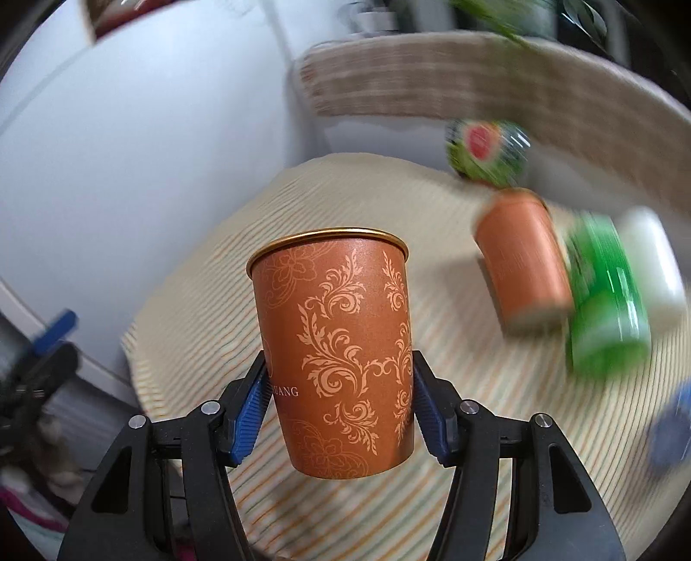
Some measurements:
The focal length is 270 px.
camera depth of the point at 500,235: 16 cm
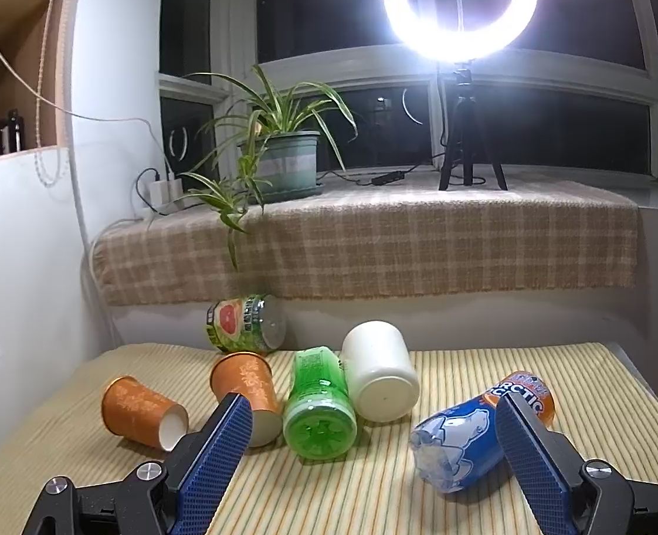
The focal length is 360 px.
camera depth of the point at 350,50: 107 cm
